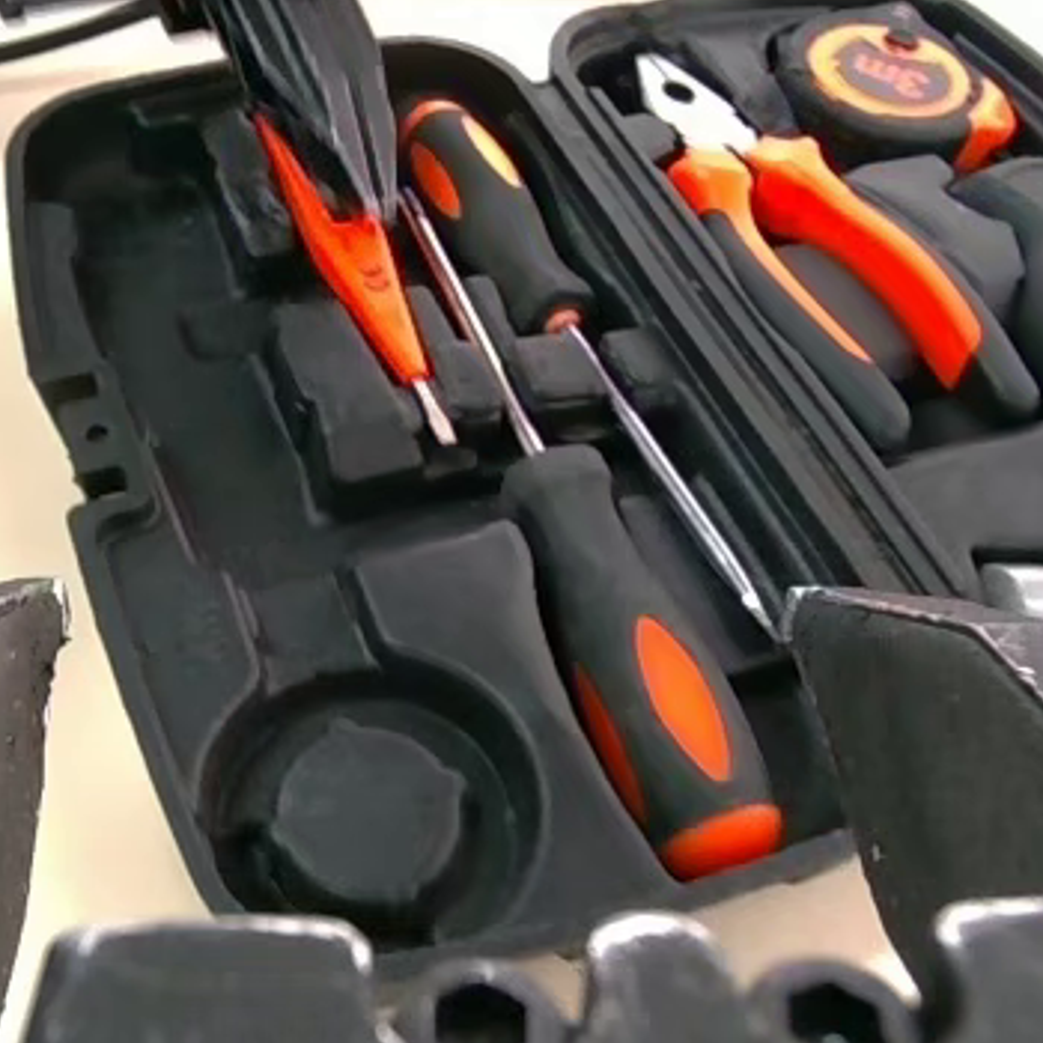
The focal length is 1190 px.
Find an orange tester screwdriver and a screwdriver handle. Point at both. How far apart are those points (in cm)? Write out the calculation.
Orange tester screwdriver: at (752, 180), depth ≈ 30.0 cm
Screwdriver handle: at (657, 707), depth ≈ 20.7 cm
Gap across the image ≈ 13.4 cm
Depth gap = 30.0 − 20.7 = 9.3 cm
Distance = √(gap across the image² + depth gap²) = √(13.4² + 9.3²) = 16.3 cm
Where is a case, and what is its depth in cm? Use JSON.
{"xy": [308, 573], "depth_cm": 24.4}
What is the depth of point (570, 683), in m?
0.217
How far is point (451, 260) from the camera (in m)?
0.292
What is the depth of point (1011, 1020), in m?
0.048
